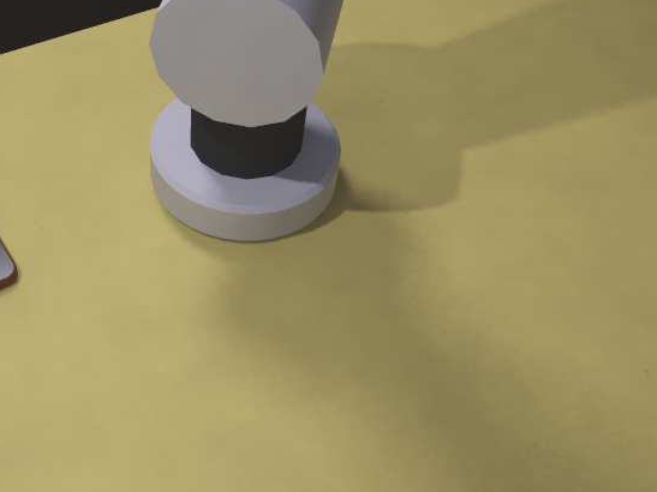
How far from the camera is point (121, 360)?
0.58m

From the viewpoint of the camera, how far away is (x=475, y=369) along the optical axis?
0.61m

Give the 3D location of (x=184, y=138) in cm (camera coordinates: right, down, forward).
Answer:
(-10.0, -7.4, 66.1)

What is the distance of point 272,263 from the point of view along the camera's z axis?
644 mm

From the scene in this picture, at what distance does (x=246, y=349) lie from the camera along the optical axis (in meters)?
0.60

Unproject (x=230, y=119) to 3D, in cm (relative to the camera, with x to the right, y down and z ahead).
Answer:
(-6.0, -7.7, 58.1)

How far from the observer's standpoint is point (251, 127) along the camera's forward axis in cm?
60.7

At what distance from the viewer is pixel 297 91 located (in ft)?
1.83

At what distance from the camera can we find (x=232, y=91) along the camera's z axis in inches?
22.21

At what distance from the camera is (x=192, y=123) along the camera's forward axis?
63.7cm

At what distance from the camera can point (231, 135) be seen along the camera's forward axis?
2.014ft

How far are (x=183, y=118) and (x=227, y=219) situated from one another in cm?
9.1

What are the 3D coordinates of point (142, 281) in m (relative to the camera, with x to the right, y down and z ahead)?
(-0.121, 0.023, 0.621)
